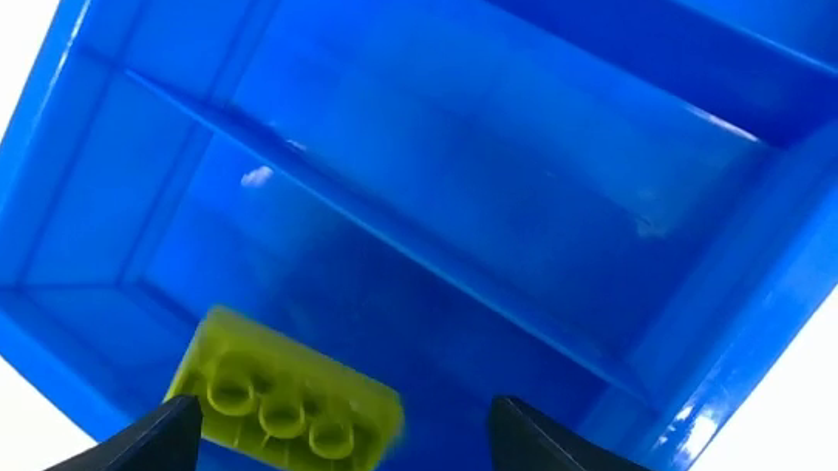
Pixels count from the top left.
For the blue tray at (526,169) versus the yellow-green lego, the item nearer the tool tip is the yellow-green lego.
